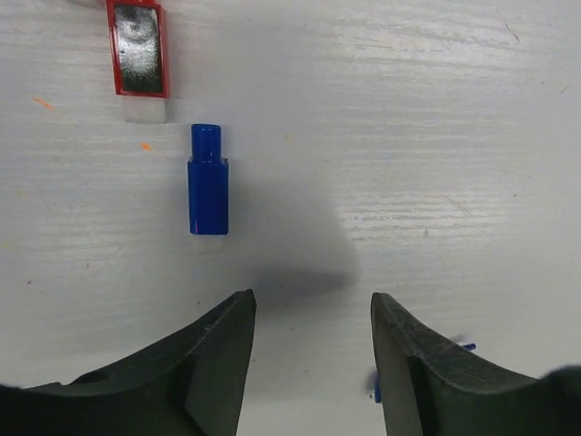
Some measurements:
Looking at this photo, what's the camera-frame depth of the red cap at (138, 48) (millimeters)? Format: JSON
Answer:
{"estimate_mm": 106}
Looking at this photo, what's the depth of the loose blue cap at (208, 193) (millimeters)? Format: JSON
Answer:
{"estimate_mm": 123}
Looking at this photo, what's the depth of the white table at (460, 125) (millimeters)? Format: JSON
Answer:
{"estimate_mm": 145}
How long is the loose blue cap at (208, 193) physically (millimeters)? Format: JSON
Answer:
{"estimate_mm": 33}
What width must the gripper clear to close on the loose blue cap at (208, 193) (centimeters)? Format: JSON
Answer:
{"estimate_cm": 1.2}
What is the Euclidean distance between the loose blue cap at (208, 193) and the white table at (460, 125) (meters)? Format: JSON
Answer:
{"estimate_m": 0.091}
